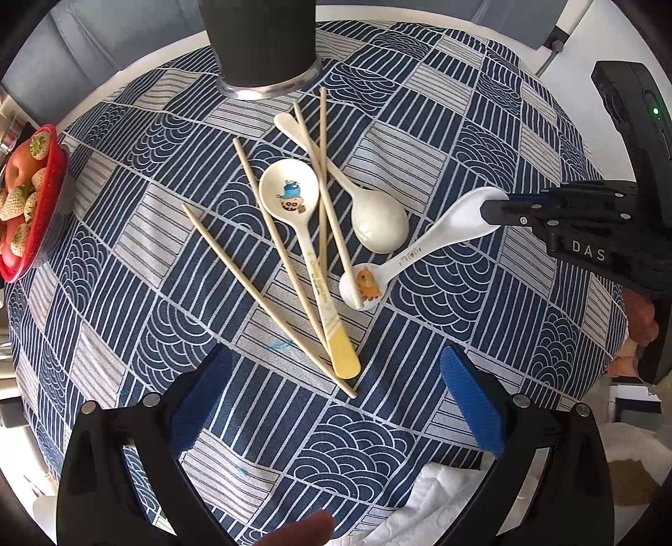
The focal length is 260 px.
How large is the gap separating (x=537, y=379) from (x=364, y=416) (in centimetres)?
16.5

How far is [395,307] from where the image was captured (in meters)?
0.17

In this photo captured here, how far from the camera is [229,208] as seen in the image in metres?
0.18

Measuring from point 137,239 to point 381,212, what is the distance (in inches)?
7.89

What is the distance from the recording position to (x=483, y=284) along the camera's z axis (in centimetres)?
18.0

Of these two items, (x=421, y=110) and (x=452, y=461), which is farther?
(x=421, y=110)

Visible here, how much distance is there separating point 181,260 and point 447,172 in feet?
0.75

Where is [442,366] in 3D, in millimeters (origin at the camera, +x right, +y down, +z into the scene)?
(50, 43, 107)

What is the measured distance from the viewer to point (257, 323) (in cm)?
16.5

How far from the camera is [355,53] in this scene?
0.747 ft

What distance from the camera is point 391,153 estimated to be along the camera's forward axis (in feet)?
0.65

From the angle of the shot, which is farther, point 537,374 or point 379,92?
point 379,92

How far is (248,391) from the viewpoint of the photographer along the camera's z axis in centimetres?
15.5

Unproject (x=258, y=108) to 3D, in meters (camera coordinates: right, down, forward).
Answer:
(-0.072, -0.156, 0.202)

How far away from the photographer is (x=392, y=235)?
0.564 ft

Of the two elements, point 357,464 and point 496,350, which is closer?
point 357,464

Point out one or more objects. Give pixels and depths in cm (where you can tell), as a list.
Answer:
- cartoon-print spoon (294,202): 18.2 cm
- white spoon (429,244): 17.7 cm
- apple (24,165)
- cream spoon (378,219): 16.9 cm
- blue patterned tablecloth (420,126): 20.7 cm
- black cylindrical holder (261,42)

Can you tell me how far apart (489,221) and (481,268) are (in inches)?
1.61
